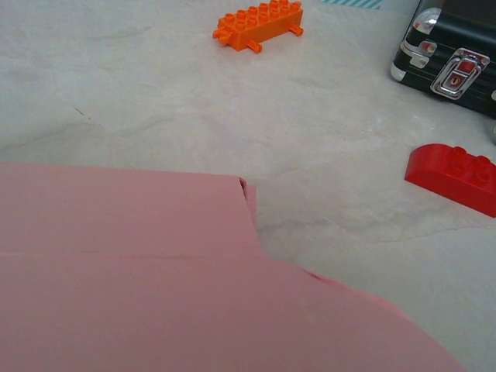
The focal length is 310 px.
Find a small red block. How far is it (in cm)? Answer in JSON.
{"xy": [462, 177], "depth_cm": 20.4}
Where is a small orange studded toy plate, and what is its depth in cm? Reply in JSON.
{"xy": [242, 30], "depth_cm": 29.1}
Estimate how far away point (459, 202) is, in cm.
21.3
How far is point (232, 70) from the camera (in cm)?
28.1
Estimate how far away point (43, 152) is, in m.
0.20
